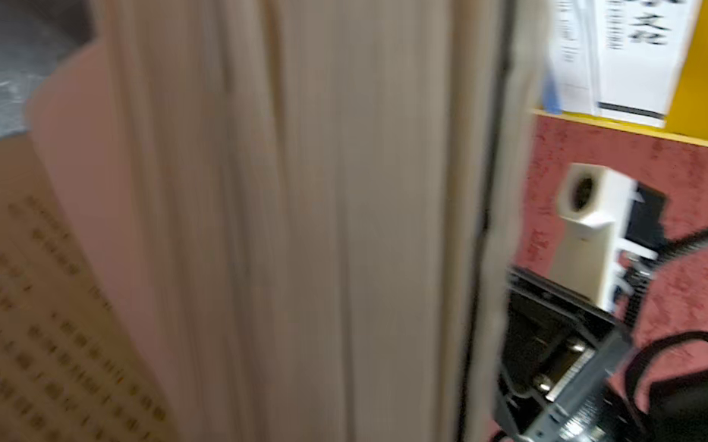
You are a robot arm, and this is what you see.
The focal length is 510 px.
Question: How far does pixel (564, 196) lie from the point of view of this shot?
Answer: Roughly 302mm.

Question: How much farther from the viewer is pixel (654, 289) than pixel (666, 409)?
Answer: Roughly 409mm.

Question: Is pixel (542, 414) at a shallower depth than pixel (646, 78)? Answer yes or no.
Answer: Yes.

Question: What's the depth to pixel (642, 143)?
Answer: Roughly 676mm.

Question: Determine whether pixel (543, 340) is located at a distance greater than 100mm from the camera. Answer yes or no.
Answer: Yes.

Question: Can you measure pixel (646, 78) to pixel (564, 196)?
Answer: Roughly 76mm.

